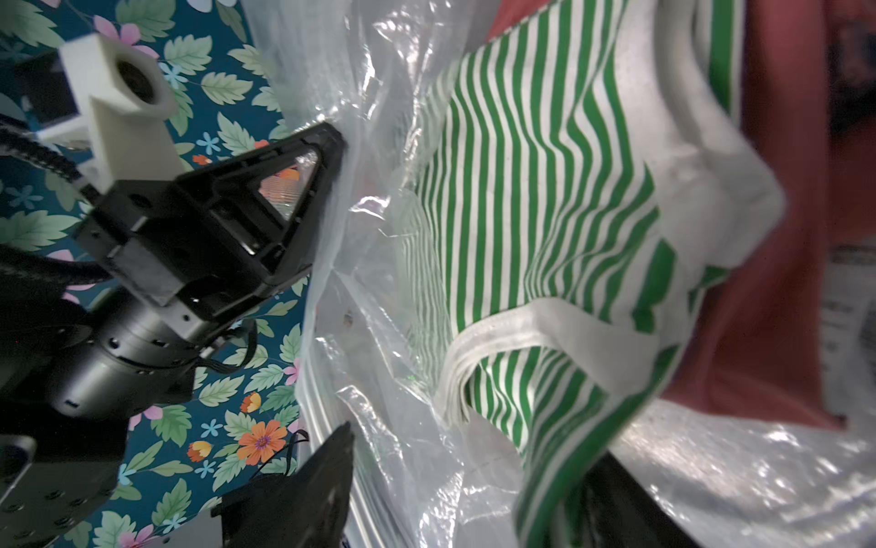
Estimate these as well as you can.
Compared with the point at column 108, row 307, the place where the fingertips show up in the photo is lower.
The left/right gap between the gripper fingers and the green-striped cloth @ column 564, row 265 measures 4.2cm to the right.
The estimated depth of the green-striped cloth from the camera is 11.3cm.
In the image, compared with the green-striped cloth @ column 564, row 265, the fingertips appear lower.
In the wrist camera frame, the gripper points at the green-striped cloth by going up.
